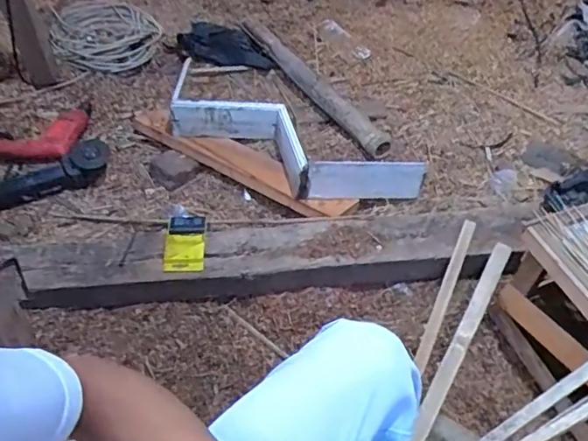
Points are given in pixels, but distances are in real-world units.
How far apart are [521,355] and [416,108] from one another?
2.267 feet

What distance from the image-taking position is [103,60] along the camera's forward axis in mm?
1532

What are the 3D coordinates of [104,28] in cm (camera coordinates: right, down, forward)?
(-60.4, -61.2, 172.2)

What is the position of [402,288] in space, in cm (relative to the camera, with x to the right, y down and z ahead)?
(21.4, 13.3, 106.2)

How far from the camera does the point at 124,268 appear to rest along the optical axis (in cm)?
99.2

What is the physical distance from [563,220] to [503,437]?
0.353 m

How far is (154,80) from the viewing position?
150.0cm

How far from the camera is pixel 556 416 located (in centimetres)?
76.6

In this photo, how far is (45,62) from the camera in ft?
4.805

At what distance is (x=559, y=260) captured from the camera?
827 millimetres

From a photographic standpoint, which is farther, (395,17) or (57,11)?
(57,11)

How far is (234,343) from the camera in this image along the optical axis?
1000 mm

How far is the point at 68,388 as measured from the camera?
38.1 cm

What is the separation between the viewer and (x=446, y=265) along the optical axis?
1.029 m

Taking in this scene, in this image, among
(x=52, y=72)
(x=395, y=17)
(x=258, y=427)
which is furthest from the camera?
(x=395, y=17)

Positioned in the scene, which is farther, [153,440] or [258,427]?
[258,427]

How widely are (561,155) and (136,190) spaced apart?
3.244 feet

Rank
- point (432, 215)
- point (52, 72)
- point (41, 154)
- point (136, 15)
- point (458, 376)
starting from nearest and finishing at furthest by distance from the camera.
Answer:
point (458, 376) → point (432, 215) → point (41, 154) → point (52, 72) → point (136, 15)

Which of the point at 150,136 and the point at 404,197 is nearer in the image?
the point at 404,197

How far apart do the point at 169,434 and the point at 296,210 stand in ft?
2.696

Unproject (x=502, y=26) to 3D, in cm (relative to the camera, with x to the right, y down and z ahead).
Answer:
(57.9, -53.7, 149.8)

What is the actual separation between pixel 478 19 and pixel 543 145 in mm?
475

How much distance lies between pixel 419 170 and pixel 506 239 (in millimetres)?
225
